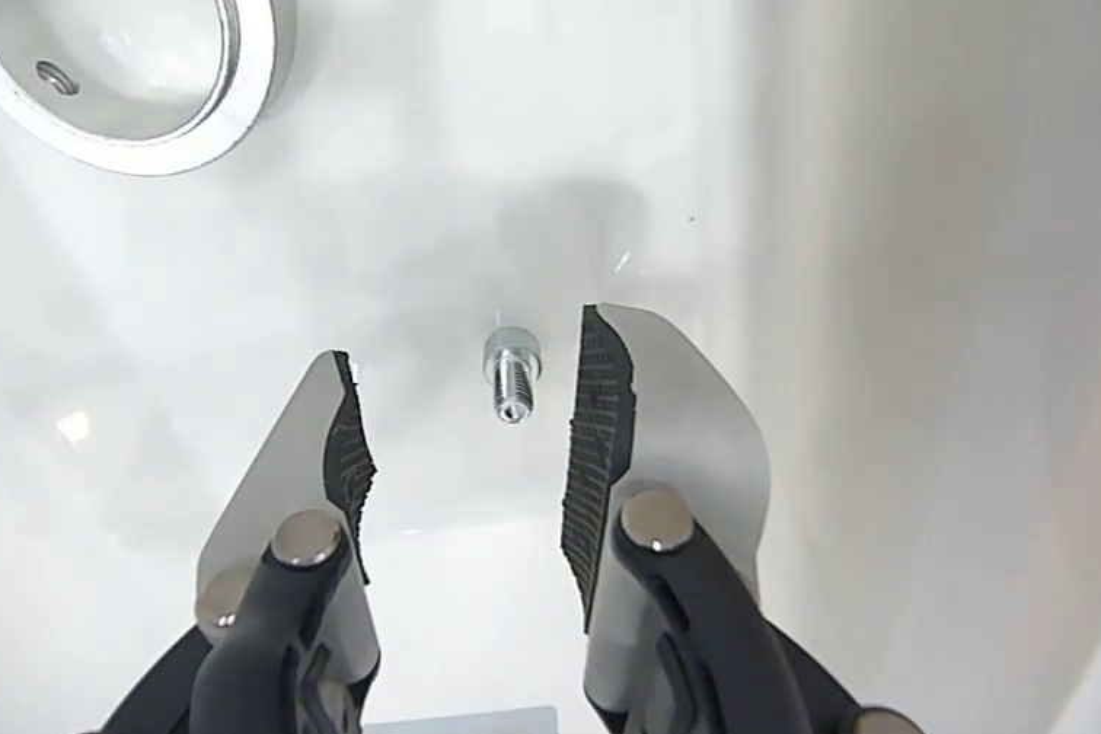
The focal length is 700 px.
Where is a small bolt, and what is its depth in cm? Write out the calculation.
Position in the image: (510, 372)
Endpoints: (511, 326), (511, 423)
Size in the image = 423 − 326 = 97 px
Physical size ≈ 2.1 cm
Distance from the camera = focal length × physical size / size in the image = 700 × 2.1 / 97 = 15.2 cm
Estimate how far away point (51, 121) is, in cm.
10.9
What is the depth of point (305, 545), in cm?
8.5
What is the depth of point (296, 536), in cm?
8.6
